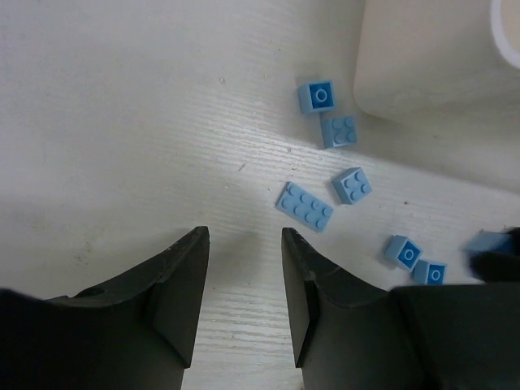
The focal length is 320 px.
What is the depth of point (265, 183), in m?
0.17
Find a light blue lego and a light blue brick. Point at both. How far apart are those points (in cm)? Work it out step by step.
Light blue lego: at (301, 205), depth ~ 17.6 cm
Light blue brick: at (403, 251), depth ~ 19.1 cm
Gap in the image plane ~ 7.0 cm
Depth gap = 19.1 - 17.6 = 1.5 cm
Straight-line distance = sqrt(gap in the image plane**2 + depth gap**2) = sqrt(7.0**2 + 1.5**2) = 7.2 cm
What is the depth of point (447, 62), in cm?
11.3
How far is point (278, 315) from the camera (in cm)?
17.6
